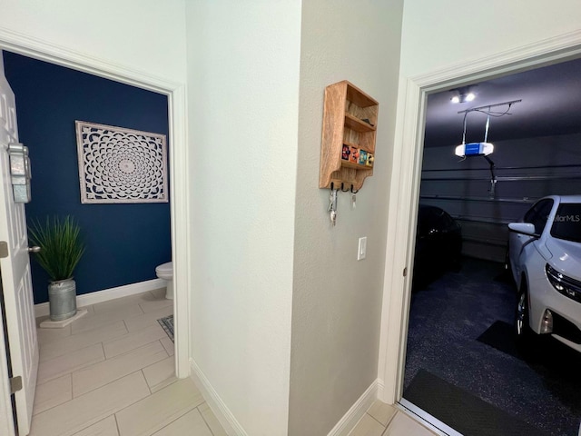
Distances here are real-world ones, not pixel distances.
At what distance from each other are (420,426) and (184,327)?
1.63 meters

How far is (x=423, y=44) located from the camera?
1.26 metres

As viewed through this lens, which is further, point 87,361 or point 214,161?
point 87,361

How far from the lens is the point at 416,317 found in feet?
8.56

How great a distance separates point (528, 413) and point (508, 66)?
2031 mm

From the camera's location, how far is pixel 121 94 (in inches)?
106

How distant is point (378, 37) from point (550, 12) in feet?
2.10

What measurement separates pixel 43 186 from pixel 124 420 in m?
2.32

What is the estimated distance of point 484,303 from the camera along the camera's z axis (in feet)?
9.78

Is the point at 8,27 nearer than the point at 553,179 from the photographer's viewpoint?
Yes

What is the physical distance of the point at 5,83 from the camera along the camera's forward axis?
143cm

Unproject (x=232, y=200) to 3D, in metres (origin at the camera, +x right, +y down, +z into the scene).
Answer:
(-0.29, -0.09, 1.18)

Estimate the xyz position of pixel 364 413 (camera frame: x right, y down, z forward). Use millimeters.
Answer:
(462, 1222, 1477)

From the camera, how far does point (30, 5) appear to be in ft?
3.38

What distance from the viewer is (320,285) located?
1.05 m

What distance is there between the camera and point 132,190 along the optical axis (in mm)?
2873

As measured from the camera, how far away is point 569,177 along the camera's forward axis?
12.8 ft

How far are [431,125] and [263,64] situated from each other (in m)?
3.75

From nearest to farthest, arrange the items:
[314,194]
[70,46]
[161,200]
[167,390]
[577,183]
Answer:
[314,194] < [70,46] < [167,390] < [161,200] < [577,183]

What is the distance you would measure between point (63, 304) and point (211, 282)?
206cm

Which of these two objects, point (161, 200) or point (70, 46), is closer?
point (70, 46)

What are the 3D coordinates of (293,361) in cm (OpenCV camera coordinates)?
(1, 59, 96)

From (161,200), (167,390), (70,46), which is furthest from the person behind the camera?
(161,200)
